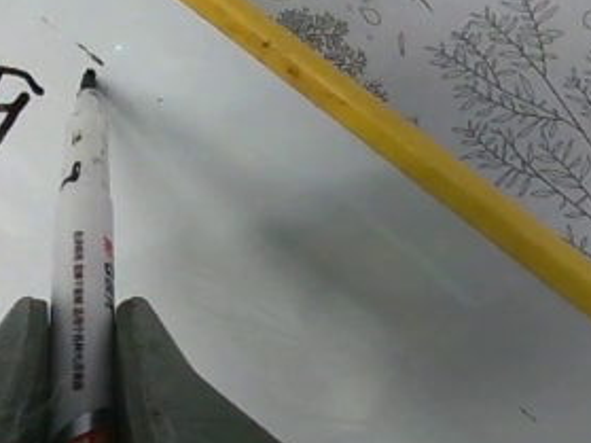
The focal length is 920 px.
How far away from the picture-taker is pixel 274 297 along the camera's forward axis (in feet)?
0.62

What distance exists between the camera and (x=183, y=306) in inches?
8.05

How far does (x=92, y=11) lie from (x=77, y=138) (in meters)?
0.03

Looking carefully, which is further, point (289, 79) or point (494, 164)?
point (494, 164)

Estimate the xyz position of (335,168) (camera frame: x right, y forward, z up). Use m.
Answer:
(0.006, 0.164, 0.009)

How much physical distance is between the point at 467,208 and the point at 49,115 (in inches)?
3.53

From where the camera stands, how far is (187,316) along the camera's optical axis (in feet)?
0.68

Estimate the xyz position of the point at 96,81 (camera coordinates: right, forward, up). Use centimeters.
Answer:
(-4.0, 18.0, 2.8)

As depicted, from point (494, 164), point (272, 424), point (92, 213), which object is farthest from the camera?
point (494, 164)

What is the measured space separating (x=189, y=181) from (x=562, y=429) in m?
0.08

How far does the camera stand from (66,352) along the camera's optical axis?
0.416 ft

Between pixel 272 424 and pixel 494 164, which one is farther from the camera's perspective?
pixel 494 164

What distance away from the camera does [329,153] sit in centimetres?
16.3

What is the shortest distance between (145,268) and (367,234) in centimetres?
5.8

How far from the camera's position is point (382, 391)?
0.19 meters

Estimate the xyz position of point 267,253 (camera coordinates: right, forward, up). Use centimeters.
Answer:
(-0.6, 18.4, -0.6)

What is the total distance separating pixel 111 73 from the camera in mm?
177

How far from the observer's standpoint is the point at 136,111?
0.588 feet

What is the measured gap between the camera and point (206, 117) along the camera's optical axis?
6.77 inches

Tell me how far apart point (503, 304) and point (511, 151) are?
0.18 meters

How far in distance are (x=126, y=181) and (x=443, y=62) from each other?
0.18m

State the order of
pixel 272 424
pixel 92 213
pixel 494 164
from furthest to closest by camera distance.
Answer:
pixel 494 164 → pixel 272 424 → pixel 92 213
